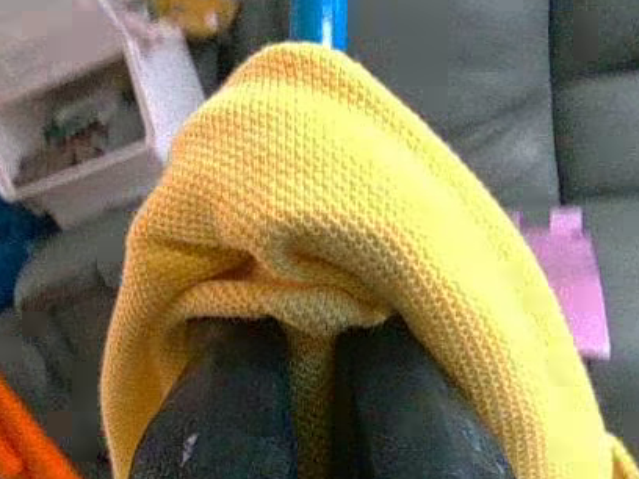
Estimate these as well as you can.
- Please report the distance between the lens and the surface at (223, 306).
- It's roughly 3.0 in from the lens.
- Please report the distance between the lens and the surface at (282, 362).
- It's roughly 2.8 in from the lens.
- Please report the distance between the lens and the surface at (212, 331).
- It's roughly 3.0 in from the lens.
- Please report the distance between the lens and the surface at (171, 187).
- It's roughly 3.0 in from the lens.
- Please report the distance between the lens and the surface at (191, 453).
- It's roughly 2.3 in from the lens.
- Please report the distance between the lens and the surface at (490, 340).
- It's roughly 2.9 in from the lens.
